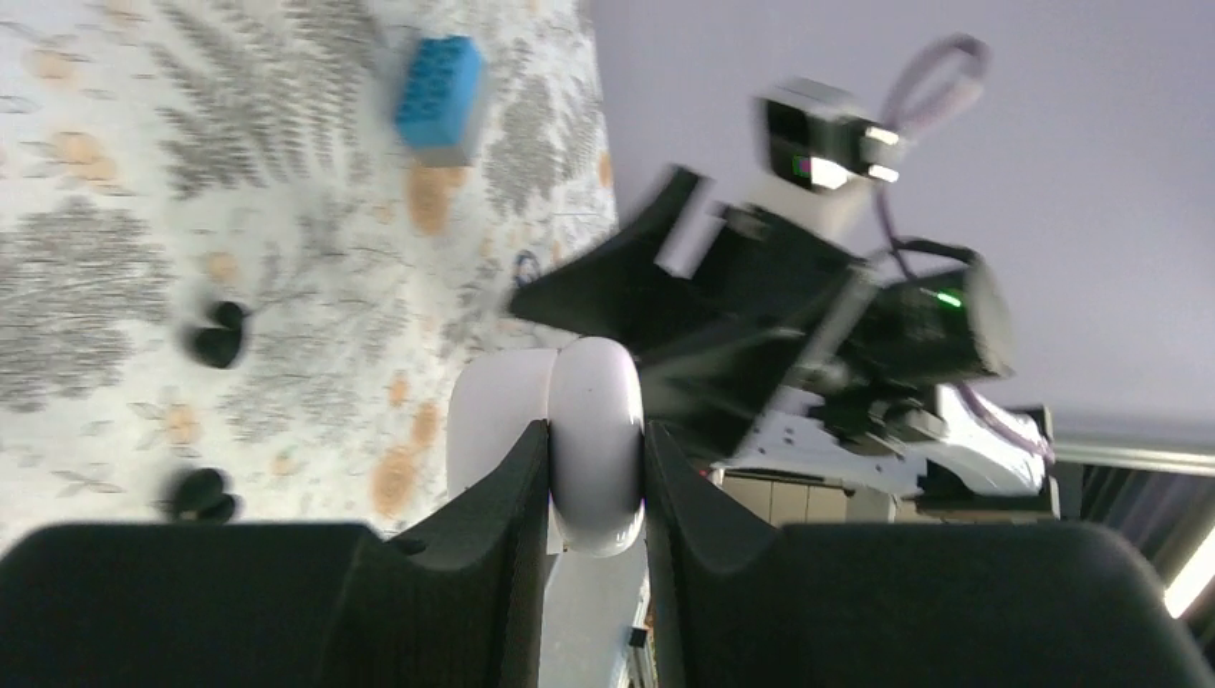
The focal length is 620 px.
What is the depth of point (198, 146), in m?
0.231
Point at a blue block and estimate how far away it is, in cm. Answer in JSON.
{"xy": [444, 89], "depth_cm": 33.8}
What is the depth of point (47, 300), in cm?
18.7
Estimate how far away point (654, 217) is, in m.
0.314
